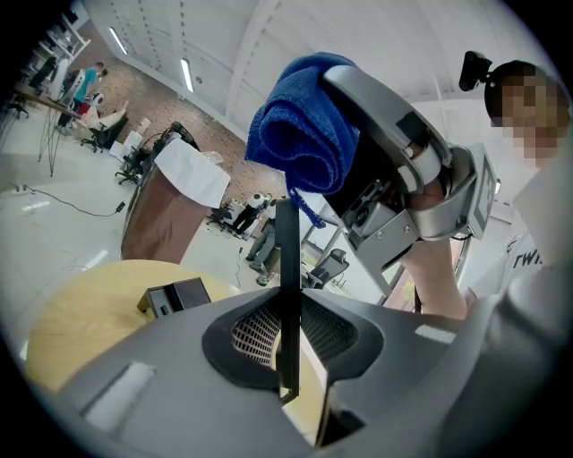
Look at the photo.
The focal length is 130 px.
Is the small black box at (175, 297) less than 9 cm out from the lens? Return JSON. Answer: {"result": false}
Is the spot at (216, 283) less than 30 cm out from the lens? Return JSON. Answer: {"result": false}
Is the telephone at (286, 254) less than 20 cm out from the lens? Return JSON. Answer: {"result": true}
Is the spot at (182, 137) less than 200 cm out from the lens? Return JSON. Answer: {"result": true}
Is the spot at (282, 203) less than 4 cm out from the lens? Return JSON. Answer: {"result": false}
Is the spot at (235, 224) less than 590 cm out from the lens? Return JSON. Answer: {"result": true}
